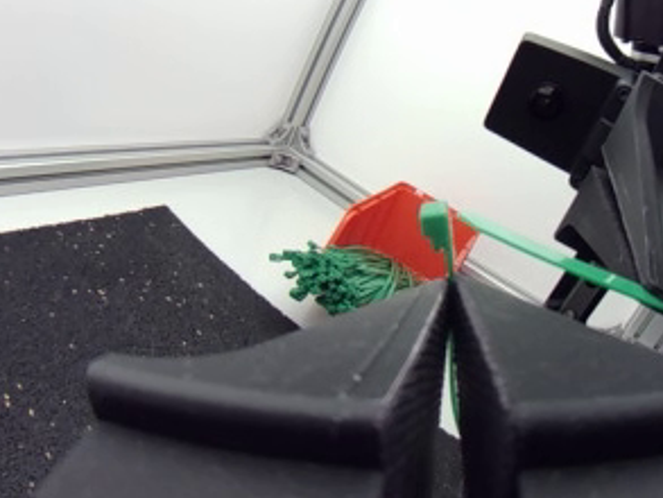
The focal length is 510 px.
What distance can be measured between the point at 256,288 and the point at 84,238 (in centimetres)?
20.8

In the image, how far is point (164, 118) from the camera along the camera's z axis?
735 millimetres

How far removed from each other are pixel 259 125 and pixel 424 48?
331 millimetres

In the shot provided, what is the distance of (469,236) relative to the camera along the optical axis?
703mm

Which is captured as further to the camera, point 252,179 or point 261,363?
point 252,179

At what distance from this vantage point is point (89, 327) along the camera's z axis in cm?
42.8

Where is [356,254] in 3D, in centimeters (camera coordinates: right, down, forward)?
(3.0, 0.7, 62.0)

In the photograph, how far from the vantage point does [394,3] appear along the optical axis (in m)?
0.82

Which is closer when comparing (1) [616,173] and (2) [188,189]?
(1) [616,173]

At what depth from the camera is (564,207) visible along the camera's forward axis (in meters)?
0.75

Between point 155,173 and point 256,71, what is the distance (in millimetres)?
251

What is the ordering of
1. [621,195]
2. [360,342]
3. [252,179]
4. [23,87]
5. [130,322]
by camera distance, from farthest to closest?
[252,179] > [23,87] > [130,322] > [621,195] > [360,342]

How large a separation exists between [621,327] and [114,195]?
773 millimetres

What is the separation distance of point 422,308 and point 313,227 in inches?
28.55

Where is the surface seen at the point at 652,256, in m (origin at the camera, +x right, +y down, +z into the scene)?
(0.070, 0.004, 0.098)

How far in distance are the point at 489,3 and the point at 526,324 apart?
0.81 metres

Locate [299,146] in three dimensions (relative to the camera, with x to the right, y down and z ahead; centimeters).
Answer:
(-6.2, -19.1, 95.7)

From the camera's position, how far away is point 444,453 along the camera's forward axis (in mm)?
463

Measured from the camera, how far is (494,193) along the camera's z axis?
0.81m

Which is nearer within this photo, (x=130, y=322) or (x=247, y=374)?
(x=247, y=374)

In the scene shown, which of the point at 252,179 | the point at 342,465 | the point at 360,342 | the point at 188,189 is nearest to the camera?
the point at 342,465

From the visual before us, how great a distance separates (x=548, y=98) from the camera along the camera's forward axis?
0.18m

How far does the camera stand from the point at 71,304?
440 millimetres
